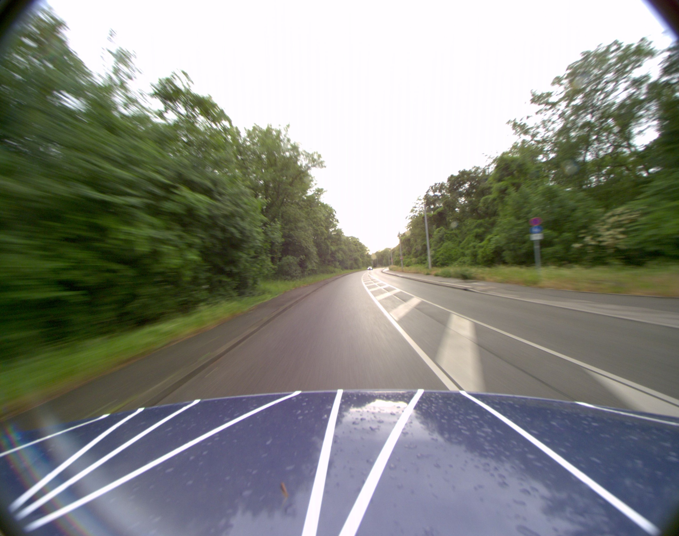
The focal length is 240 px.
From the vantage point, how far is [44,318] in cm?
481

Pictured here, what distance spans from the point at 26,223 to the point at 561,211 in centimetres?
2324

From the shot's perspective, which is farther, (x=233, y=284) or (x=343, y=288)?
(x=343, y=288)

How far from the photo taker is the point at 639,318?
20.2 ft

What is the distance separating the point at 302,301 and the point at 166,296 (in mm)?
6018

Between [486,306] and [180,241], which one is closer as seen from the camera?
[180,241]

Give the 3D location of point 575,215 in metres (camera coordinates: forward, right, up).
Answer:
(14.97, 14.77, 3.49)

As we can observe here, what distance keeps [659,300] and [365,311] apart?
979cm

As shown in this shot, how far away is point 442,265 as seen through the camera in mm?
32039

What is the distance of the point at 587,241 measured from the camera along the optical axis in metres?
14.3

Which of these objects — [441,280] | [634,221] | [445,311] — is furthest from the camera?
[441,280]

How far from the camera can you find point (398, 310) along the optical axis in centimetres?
901

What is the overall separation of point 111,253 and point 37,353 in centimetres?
224

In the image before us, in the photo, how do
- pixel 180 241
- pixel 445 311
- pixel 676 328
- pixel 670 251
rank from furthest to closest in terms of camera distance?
pixel 670 251 → pixel 445 311 → pixel 180 241 → pixel 676 328

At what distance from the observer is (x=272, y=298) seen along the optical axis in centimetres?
1296

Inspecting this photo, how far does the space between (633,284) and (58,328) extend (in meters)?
18.0

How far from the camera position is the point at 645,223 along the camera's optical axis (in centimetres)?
1235

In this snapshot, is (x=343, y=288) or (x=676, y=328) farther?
(x=343, y=288)

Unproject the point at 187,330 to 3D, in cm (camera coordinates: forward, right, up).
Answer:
(575, -371, -143)

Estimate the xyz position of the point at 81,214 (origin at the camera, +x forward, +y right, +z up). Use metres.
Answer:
(4.87, -5.29, 1.14)

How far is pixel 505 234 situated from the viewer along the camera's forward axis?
17886mm

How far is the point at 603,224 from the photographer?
1482 centimetres

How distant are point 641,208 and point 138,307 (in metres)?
23.2
